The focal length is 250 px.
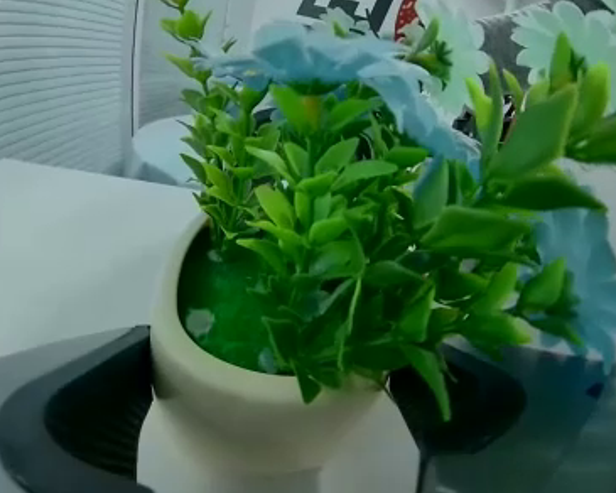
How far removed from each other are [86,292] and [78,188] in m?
0.175

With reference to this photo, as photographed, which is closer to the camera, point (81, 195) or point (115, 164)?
point (81, 195)

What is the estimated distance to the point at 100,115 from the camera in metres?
0.502

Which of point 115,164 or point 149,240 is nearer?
point 149,240

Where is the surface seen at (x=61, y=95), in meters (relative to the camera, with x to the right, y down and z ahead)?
(-0.543, -0.316, 0.345)

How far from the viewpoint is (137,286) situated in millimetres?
166

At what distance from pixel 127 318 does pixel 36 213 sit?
6.89 inches

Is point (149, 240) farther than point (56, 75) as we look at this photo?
No

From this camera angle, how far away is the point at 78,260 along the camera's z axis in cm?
15.9

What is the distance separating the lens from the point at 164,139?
0.543 meters

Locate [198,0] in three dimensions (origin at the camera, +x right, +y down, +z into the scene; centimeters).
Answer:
(-48.1, -112.1, 77.1)

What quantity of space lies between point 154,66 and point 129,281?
0.913 m

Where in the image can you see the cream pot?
(238, 443)

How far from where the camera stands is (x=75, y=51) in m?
0.325

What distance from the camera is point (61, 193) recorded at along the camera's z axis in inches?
8.22

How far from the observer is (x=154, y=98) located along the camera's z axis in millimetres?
739

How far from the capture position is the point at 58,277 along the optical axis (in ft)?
0.463

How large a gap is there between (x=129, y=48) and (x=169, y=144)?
1.257ft
